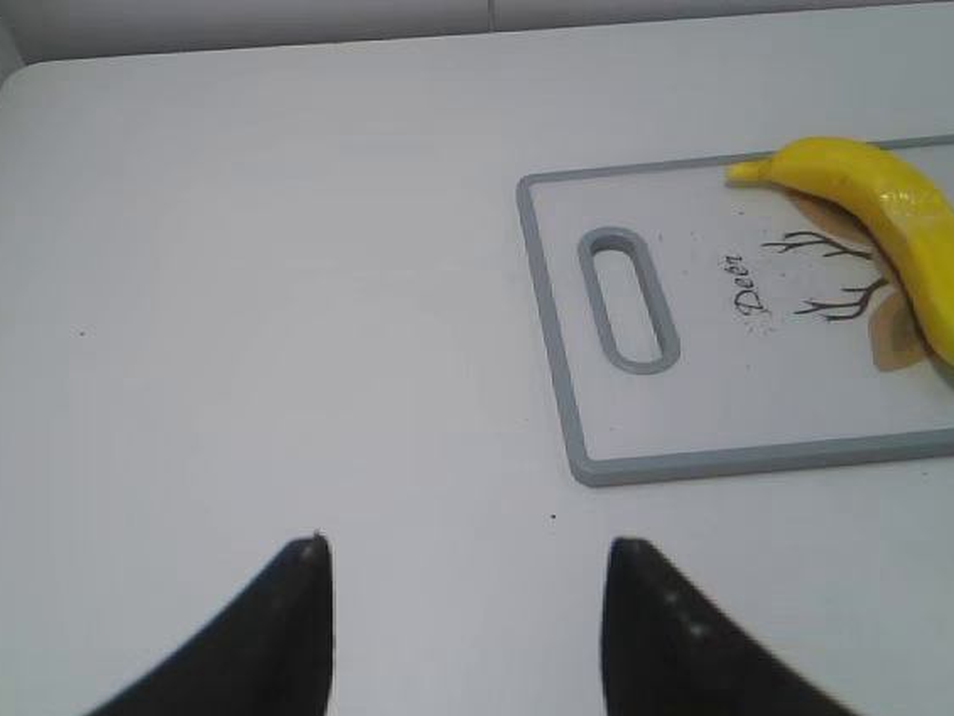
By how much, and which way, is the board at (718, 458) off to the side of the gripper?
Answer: Right by 12.2 centimeters.
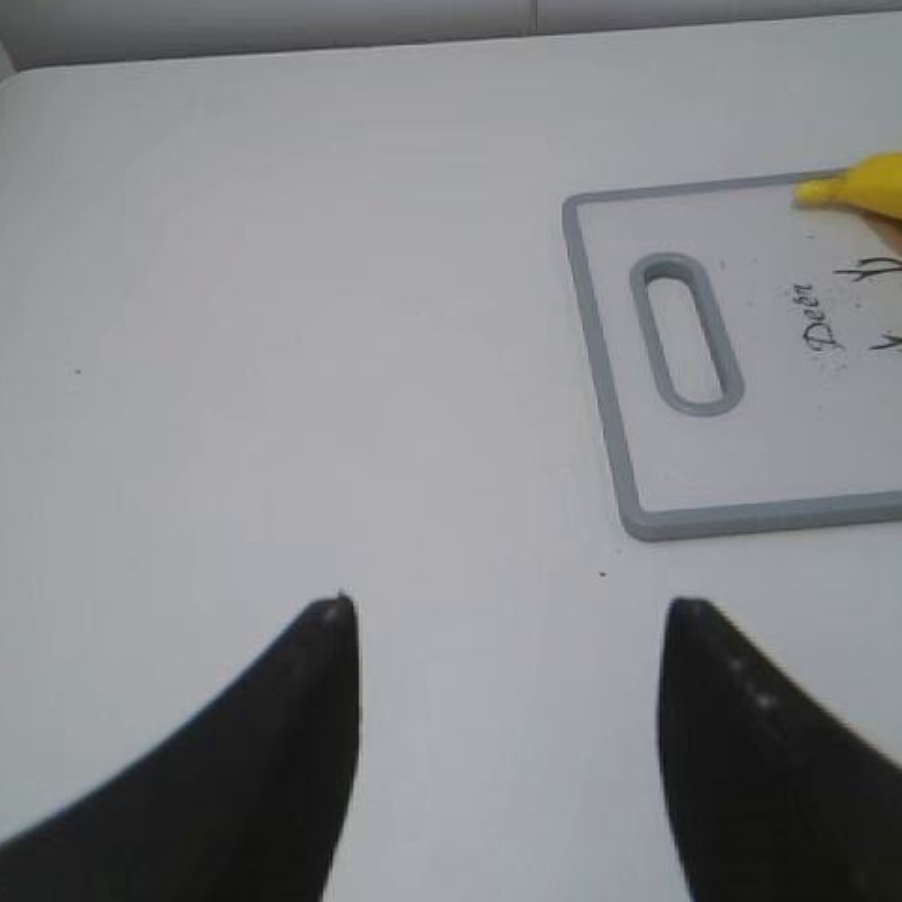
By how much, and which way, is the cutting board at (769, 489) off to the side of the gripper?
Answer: Right by 11.7 centimeters.
